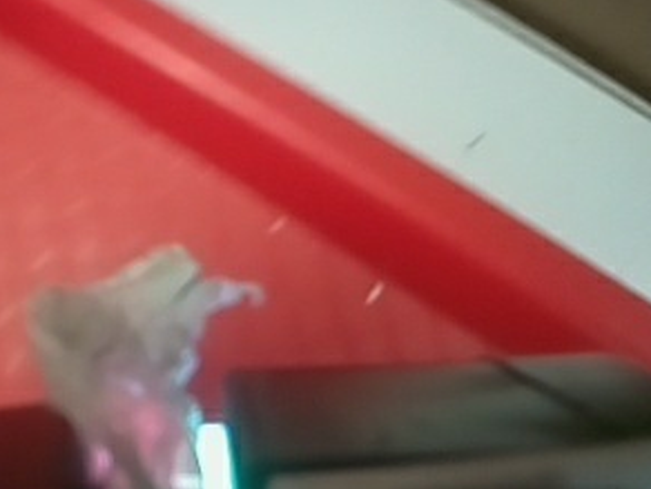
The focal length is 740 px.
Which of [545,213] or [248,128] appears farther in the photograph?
[545,213]

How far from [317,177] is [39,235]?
0.051 meters

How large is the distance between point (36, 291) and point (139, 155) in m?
0.032

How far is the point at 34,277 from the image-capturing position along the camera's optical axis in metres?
0.126

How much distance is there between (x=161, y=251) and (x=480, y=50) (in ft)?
0.263

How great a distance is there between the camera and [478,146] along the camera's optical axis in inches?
6.22

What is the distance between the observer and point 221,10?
0.146 metres

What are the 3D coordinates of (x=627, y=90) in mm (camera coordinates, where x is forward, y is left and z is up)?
(168, -65, 33)

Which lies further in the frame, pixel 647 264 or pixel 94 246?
pixel 647 264

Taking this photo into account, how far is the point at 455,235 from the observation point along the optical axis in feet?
0.428

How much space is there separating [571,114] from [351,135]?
61mm

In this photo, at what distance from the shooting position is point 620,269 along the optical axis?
164 mm

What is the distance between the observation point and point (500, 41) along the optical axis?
163mm

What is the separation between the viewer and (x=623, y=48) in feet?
0.517

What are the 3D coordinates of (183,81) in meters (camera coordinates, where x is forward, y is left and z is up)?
(0.122, 0.023, 0.028)

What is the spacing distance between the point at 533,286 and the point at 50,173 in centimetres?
8.7

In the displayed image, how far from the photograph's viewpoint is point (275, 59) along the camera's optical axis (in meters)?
0.148

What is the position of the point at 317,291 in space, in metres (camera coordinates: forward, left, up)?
(0.141, 0.001, -0.009)

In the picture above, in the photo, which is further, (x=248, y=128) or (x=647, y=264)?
(x=647, y=264)

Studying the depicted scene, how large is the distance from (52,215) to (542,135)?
0.102 metres

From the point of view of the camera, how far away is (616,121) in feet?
0.551
